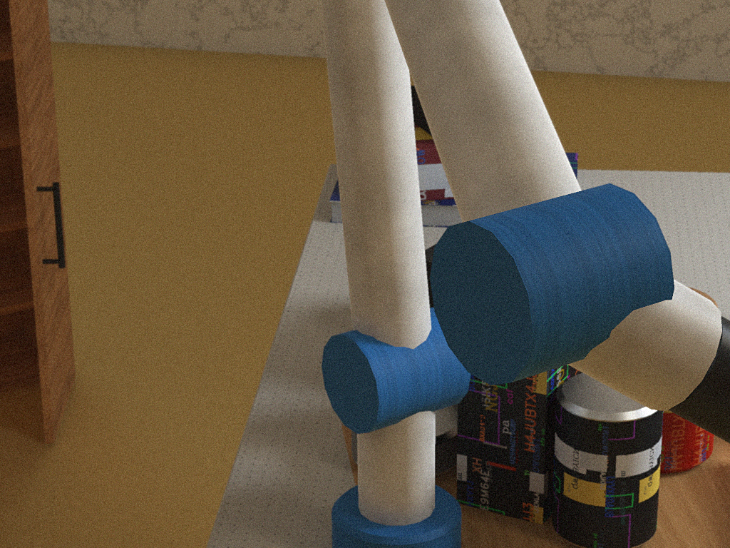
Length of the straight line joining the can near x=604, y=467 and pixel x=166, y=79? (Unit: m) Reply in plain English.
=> In the real scene, the can near x=604, y=467 and pixel x=166, y=79 are separated by 3.82 m, point to point.
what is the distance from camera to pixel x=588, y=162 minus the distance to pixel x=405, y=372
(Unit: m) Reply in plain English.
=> The depth offset of pixel x=588, y=162 relative to pixel x=405, y=372 is 3.17 m.
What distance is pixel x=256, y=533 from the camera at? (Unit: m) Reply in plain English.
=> Pixel x=256, y=533 lies at roughly 1.42 m from the camera.
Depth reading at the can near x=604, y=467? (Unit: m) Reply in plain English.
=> In this image, the depth of the can near x=604, y=467 is roughly 1.36 m.
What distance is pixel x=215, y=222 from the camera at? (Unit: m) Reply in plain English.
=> In this image, the depth of pixel x=215, y=222 is roughly 4.15 m.
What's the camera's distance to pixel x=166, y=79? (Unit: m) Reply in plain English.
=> The z-distance from the camera to pixel x=166, y=79 is 5.07 m.
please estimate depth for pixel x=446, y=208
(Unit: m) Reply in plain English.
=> The camera is separated from pixel x=446, y=208 by 1.95 m.
